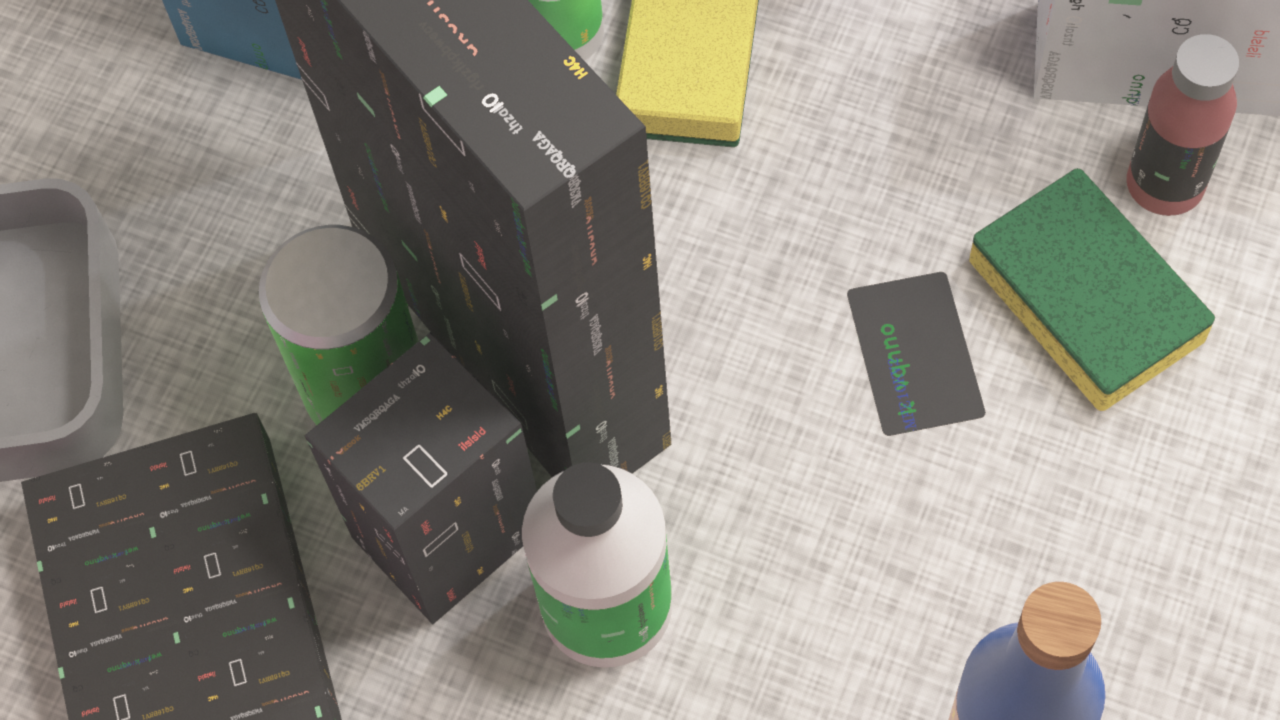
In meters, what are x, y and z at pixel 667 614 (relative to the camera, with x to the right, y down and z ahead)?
(0.013, 0.124, 1.069)

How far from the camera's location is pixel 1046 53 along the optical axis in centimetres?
116.1

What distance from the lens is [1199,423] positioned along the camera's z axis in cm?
111.6

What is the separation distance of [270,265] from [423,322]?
13.4 cm

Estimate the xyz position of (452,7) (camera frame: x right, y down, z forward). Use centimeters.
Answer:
(-7.4, -13.9, 86.8)

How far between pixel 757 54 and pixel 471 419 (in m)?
0.34

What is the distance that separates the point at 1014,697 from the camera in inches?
34.83

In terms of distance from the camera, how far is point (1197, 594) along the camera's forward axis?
3.537ft

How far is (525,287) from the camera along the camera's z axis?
90.4 centimetres

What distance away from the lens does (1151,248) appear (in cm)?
112.9

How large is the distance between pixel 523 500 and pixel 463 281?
0.12 m

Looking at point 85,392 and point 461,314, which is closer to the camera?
point 461,314

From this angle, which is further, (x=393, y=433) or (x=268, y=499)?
(x=268, y=499)

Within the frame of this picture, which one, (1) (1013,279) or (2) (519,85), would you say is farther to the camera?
(1) (1013,279)

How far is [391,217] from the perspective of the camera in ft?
3.46

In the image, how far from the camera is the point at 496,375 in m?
1.08

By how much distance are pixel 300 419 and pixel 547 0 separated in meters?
0.26
